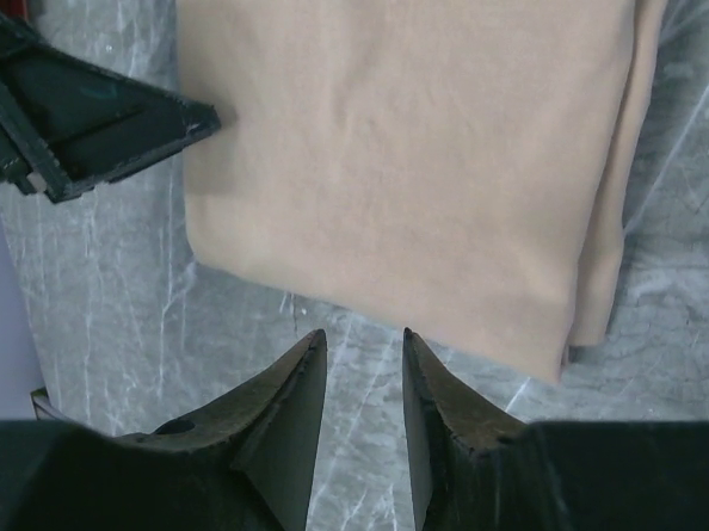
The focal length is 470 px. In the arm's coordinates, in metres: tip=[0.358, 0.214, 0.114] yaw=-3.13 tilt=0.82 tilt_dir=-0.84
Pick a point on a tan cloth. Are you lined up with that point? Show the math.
Tan cloth: pixel (415, 167)
Where the gripper would land if lowered vertically: (469, 284)
Gap right in the picture ≈ -0.025 m
Gap up in the picture ≈ 0.049 m
Picture right, in the arm's axes = (cos(yaw), sin(yaw)) = (cos(-3.13), sin(-3.13)) = (-1.000, -0.012)
Picture up, in the arm's axes = (-sin(yaw), cos(yaw)) = (0.012, -1.000)
Move = gap right * picture right + gap up * picture up = -0.025 * (-1.000, -0.012) + 0.049 * (0.012, -1.000) = (0.026, -0.049) m
New position = tip + move = (0.358, 0.214) + (0.026, -0.049) = (0.384, 0.165) m
Length of the move = sqrt(0.026^2 + (-0.049)^2) = 0.055 m
Lined up (within 0.02 m)? 0.055 >= 0.02, so no
